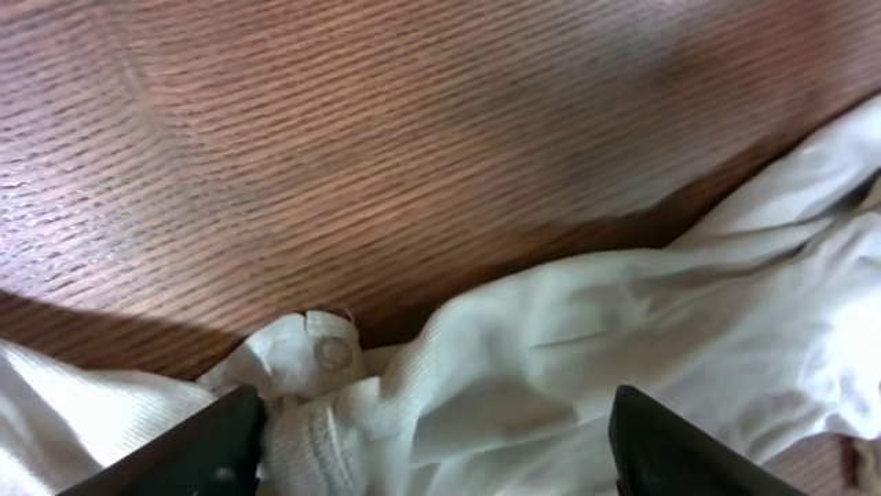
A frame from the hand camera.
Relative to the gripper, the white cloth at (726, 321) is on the right.
